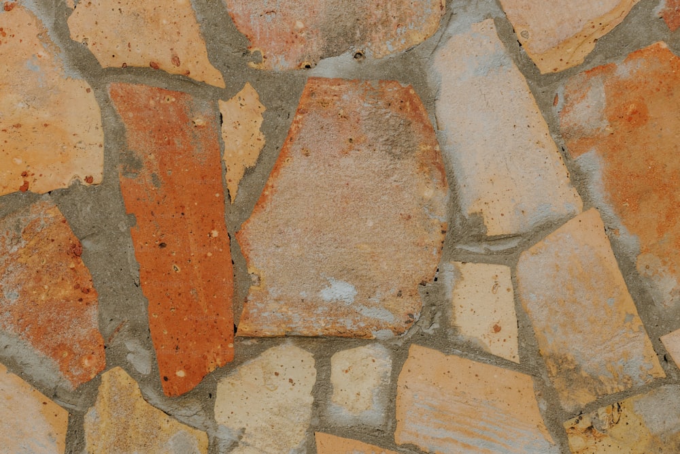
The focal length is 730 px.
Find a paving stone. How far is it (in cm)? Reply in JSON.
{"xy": [177, 228], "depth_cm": 72.1}
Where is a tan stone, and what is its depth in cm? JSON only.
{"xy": [498, 137], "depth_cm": 71.6}
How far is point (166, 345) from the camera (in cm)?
73.6
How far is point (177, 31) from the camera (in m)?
0.712
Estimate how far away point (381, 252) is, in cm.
72.5
